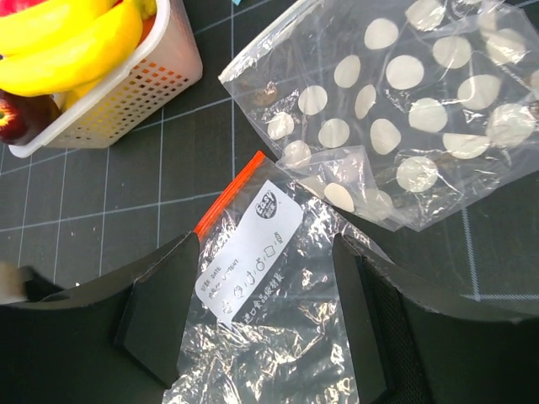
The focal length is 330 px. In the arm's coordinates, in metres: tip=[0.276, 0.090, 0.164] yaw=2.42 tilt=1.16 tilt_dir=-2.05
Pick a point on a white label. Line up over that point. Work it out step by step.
White label: pixel (272, 219)
Spot straight below the gripper: (355, 257)
Error right in the image ≈ -0.078 m
Error up in the image ≈ 0.040 m
Image right, in the arm's axes = (cos(yaw), sin(yaw)) = (cos(2.42), sin(2.42)) = (-0.751, 0.661)
Image up, in the arm's axes = (-sin(yaw), cos(yaw)) = (-0.661, -0.751)
Move = error right × image right + error up × image up = -0.078 × (-0.751, 0.661) + 0.040 × (-0.661, -0.751) = (0.032, -0.082) m
Target = tip + move = (0.276, 0.090) + (0.032, -0.082) = (0.308, 0.008) m
Distance to move = √(0.032² + (-0.082)²) = 0.088 m
Lined up before the move (within 0.02 m)? 0.088 ≥ 0.02, so no
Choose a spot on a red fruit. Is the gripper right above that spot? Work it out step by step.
Red fruit: pixel (25, 115)
Spot straight below the gripper: (355, 257)
Error right in the image ≈ -0.293 m
Error up in the image ≈ 0.143 m
Image right, in the arm's axes = (cos(yaw), sin(yaw)) = (cos(2.42), sin(2.42)) = (-0.751, 0.661)
Image up, in the arm's axes = (-sin(yaw), cos(yaw)) = (-0.661, -0.751)
Move = error right × image right + error up × image up = -0.293 × (-0.751, 0.661) + 0.143 × (-0.661, -0.751) = (0.126, -0.301) m
Target = tip + move = (0.276, 0.090) + (0.126, -0.301) = (0.402, -0.211) m
Distance to move = √(0.126² + (-0.301)²) = 0.326 m
Lined up (within 0.02 m)? 0.326 ≥ 0.02, so no
